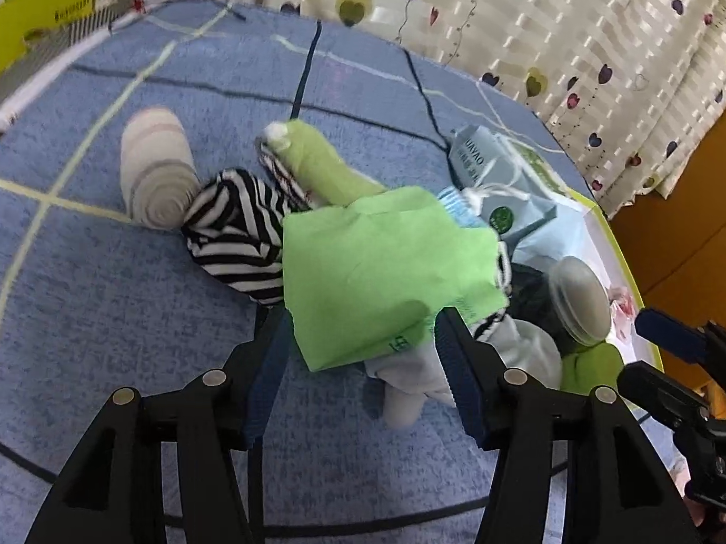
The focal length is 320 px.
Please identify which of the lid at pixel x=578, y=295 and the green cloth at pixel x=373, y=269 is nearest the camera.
green cloth
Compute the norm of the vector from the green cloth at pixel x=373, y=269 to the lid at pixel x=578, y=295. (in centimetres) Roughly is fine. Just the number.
15
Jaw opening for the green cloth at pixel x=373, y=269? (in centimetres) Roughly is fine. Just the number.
11
